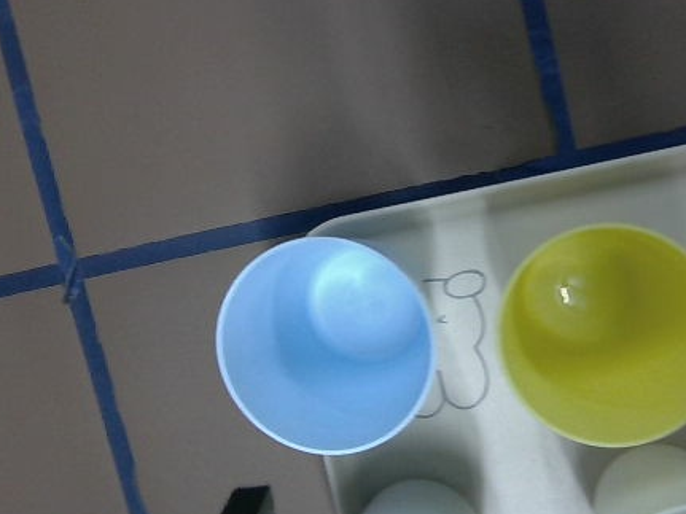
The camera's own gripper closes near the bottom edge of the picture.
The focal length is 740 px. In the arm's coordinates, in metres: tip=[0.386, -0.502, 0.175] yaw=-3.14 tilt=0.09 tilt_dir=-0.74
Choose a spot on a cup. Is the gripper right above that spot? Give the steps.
Cup: pixel (325, 334)
Spot straight below the gripper: (492, 342)
Gap right in the picture: about -0.074 m
Gap up in the picture: about 0.005 m
Picture right, in the arm's axes = (cos(yaw), sin(yaw)) = (cos(-3.14), sin(-3.14)) = (-1.000, -0.002)
Picture up, in the arm's axes = (-sin(yaw), cos(yaw)) = (0.002, -1.000)
Move = gap right * picture right + gap up * picture up = -0.074 * (-1.000, -0.002) + 0.005 * (0.002, -1.000) = (0.074, -0.005) m
Goal = tip + move = (0.386, -0.502) + (0.074, -0.005) = (0.460, -0.507) m
Distance to move = sqrt(0.074^2 + (-0.005)^2) = 0.074 m
Lined up (within 0.02 m)? 0.074 >= 0.02, so no
